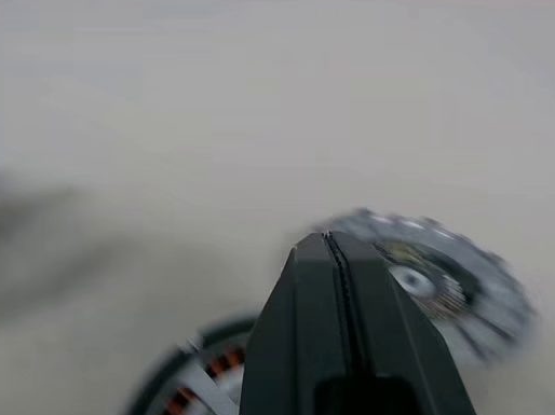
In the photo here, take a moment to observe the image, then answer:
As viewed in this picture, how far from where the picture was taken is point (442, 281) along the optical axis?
0.17 meters

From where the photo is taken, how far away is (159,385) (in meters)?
0.14

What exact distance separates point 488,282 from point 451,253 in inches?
0.75

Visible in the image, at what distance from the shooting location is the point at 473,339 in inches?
5.50

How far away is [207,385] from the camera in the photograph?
0.470 feet

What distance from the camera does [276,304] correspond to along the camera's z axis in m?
0.07

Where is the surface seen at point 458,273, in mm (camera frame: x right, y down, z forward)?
(72, 26, 170)

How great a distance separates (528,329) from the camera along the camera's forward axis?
14.4 centimetres

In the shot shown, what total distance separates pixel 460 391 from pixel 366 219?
0.13m

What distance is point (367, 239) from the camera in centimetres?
18.1

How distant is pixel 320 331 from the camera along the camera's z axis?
64 mm

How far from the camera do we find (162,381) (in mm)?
143

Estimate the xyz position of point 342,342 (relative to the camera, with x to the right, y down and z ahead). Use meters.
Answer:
(0.010, 0.020, 0.064)

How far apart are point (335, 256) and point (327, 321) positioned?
0.058 feet

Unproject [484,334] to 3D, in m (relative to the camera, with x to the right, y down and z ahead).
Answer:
(0.069, 0.042, 0.142)

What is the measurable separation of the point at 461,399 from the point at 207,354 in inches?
4.16

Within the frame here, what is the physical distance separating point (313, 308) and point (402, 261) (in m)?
0.12

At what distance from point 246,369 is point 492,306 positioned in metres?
0.12
